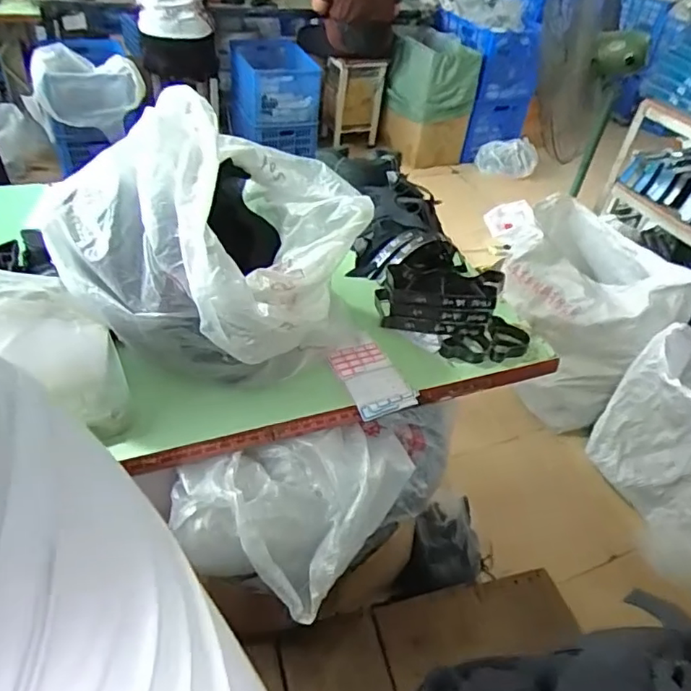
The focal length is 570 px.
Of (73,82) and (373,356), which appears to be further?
(73,82)

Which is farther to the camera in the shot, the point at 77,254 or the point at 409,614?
the point at 409,614

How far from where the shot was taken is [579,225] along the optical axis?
2.116m

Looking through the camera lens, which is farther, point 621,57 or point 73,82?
point 73,82

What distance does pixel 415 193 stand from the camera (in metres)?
1.482

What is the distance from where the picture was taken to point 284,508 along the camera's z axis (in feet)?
3.280

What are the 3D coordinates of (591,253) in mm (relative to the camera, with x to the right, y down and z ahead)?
(907, -339, 2099)

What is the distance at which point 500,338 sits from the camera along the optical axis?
4.141ft

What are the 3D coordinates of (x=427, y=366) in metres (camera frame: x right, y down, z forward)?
(0.175, 0.045, 1.214)

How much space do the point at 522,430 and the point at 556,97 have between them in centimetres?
127.6

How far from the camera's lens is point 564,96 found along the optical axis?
7.218 feet

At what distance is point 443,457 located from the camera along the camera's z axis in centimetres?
121.3

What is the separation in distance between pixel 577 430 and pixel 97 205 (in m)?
1.782

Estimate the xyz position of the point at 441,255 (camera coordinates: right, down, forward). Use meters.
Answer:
(0.248, -0.233, 1.474)

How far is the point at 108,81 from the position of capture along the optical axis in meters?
2.265

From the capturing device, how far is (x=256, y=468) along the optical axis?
1.013 metres

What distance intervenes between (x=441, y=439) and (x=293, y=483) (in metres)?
0.360

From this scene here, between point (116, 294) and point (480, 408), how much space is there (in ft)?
4.734

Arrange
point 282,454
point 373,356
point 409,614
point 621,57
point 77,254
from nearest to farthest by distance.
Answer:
1. point 77,254
2. point 282,454
3. point 373,356
4. point 409,614
5. point 621,57

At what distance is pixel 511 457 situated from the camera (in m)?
1.974

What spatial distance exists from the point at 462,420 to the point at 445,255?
72.1cm

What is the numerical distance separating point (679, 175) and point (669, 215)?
0.456ft

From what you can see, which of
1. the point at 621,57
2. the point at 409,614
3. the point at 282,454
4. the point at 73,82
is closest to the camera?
the point at 282,454
